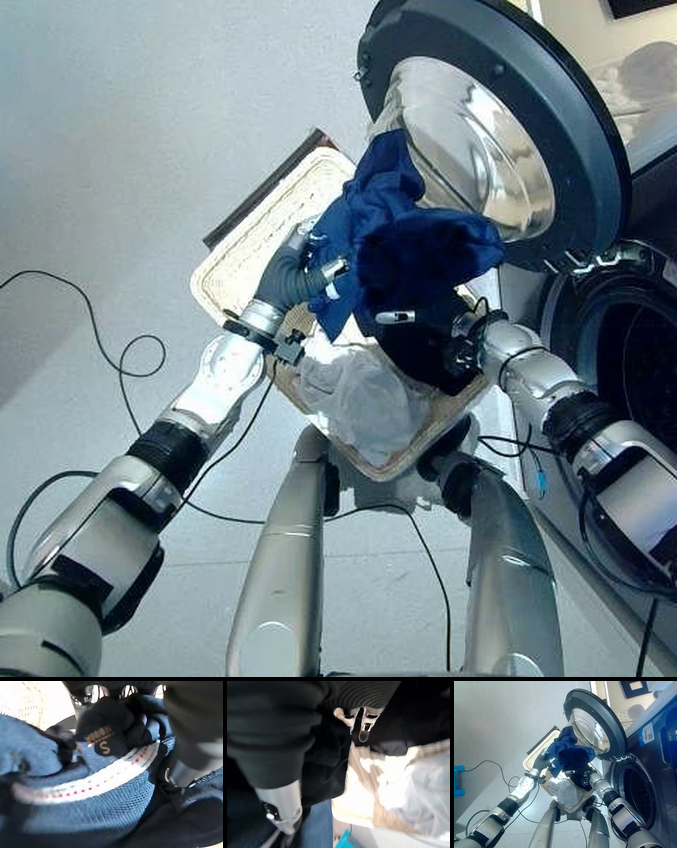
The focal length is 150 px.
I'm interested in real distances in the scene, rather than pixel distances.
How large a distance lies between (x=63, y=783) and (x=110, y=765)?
26 millimetres

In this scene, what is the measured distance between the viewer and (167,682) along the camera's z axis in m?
0.055

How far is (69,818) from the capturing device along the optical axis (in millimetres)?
79

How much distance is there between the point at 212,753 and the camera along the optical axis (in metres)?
0.060

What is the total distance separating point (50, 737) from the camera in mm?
81

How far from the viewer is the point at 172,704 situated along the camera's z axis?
0.058 meters

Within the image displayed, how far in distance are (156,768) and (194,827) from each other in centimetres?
4.5

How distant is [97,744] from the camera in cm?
8.4

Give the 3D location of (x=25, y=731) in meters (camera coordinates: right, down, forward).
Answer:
(-0.040, -0.015, 0.074)

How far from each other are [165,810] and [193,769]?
38mm

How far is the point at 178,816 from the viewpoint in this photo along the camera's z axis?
0.314ft

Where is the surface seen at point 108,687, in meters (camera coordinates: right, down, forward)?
(-0.001, -0.038, 0.079)

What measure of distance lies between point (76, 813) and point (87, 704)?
7.1cm

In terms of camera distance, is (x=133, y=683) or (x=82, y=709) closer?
(x=133, y=683)

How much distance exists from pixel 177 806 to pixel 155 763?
35mm

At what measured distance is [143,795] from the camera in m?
0.090

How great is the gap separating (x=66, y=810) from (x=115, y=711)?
0.202 ft

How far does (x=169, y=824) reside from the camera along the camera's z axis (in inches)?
3.74

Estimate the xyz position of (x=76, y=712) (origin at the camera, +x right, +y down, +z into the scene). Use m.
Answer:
(-0.024, -0.036, 0.110)

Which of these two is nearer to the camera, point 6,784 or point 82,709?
point 6,784
